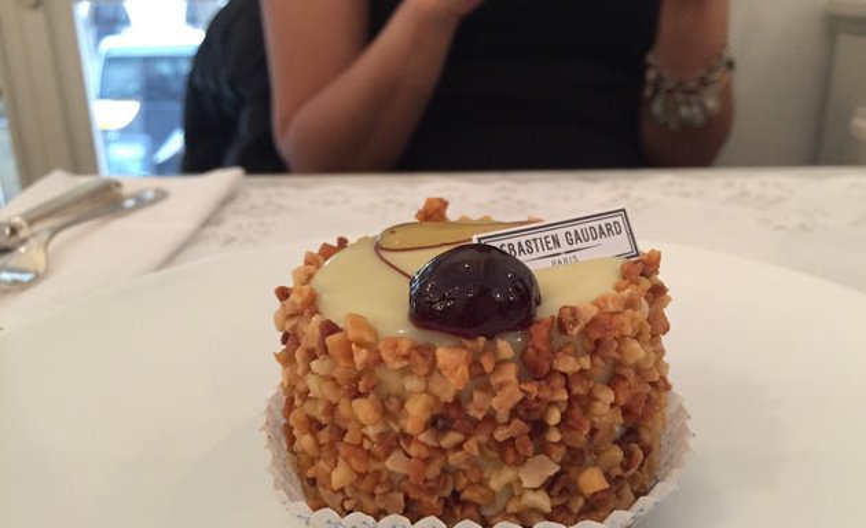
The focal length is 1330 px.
Camera distance of the spot at column 780, row 154, in centimetres? about 122.4 cm
Camera distance of the silver beaded bracelet, in centimetres? about 92.0 cm
Camera distance of the fork handle seen at column 110, row 209, in centimetres? about 71.6 cm
